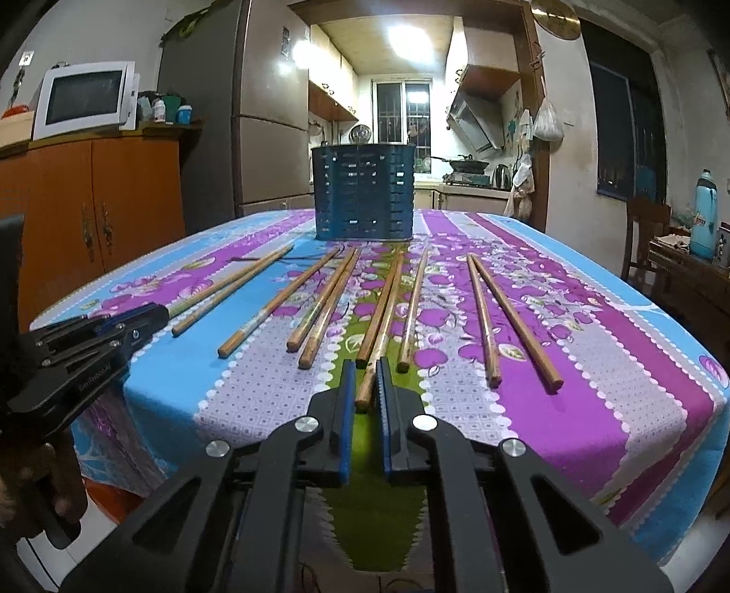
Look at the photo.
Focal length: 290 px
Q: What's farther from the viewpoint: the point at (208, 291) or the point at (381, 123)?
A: The point at (381, 123).
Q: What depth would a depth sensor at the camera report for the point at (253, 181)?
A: 990 millimeters.
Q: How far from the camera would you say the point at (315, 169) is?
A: 386 millimeters.
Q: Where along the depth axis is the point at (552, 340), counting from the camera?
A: 159 millimeters.
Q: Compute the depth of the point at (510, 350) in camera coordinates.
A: 153 millimeters.
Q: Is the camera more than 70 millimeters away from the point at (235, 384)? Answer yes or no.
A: Yes.
